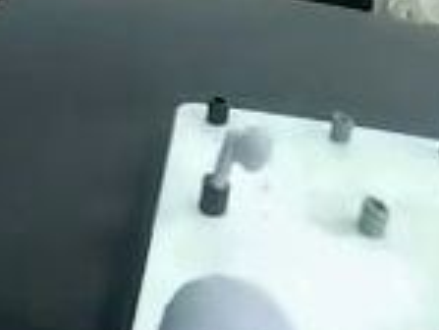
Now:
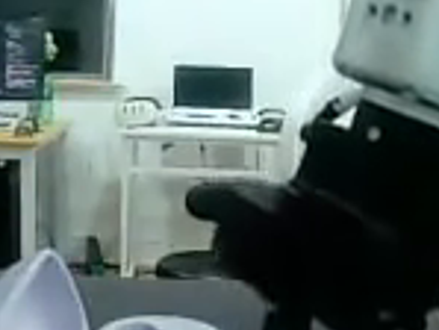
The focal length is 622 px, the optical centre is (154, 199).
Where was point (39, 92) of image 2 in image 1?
out of view
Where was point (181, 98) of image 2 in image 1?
out of view
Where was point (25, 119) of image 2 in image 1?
out of view
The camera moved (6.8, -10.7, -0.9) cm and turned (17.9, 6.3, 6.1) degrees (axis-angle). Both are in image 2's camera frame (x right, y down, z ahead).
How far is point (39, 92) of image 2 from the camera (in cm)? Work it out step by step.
Match in image 1: out of view, so can't triangulate
Estimated depth ≈ 250.6 cm
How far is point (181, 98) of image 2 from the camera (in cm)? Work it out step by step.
Match in image 1: out of view, so can't triangulate
Estimated depth ≈ 266.3 cm
